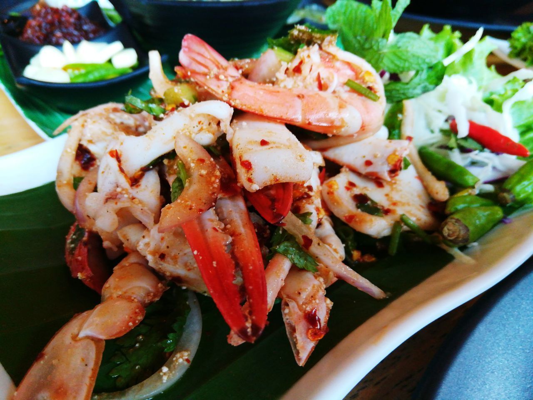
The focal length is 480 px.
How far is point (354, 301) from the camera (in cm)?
14.0
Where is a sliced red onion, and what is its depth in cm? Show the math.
Pixel: (329, 257)
Edges: (284, 218), (384, 297)
Size in the image = √((384 - 284)² + (297 - 218)²) = 127 px
True size ≈ 3.5 cm
Distance from the camera = focal length · true size / size in the image = 480 · 3.5 / 127 = 13.2 cm
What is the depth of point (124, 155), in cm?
13.8
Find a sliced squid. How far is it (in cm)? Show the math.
Pixel: (384, 199)
Edges: (323, 196), (427, 206)
Size in the image = √((427 - 323)² + (206 - 196)²) = 104 px
True size ≈ 3.6 cm
Distance from the camera = focal length · true size / size in the image = 480 · 3.6 / 104 = 16.6 cm
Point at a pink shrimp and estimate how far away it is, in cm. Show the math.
Pixel: (296, 87)
Edges: (182, 65), (384, 105)
Size in the image = √((384 - 182)² + (105 - 65)²) = 206 px
True size ≈ 6.5 cm
Distance from the camera = focal length · true size / size in the image = 480 · 6.5 / 206 = 15.1 cm
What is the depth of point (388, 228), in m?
0.157
